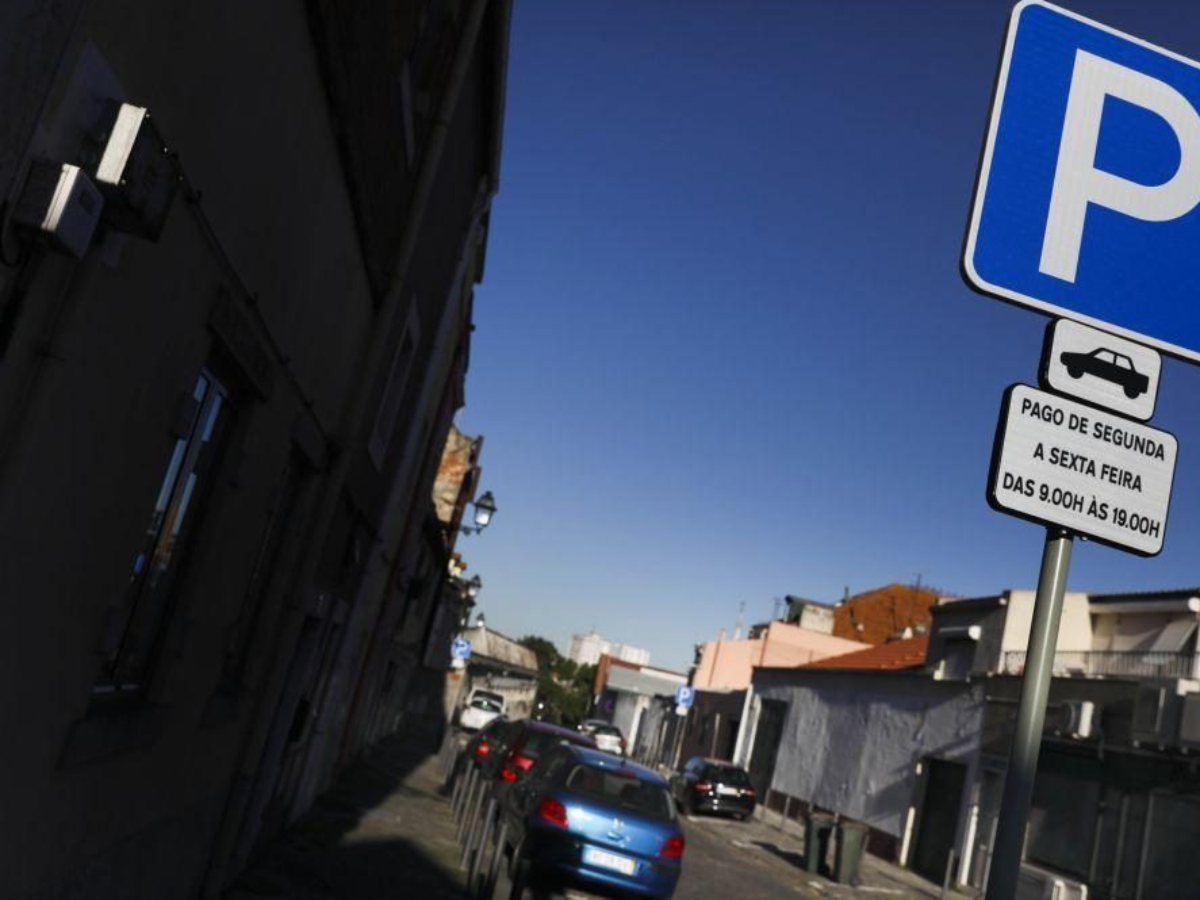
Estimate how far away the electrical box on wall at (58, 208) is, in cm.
318.6
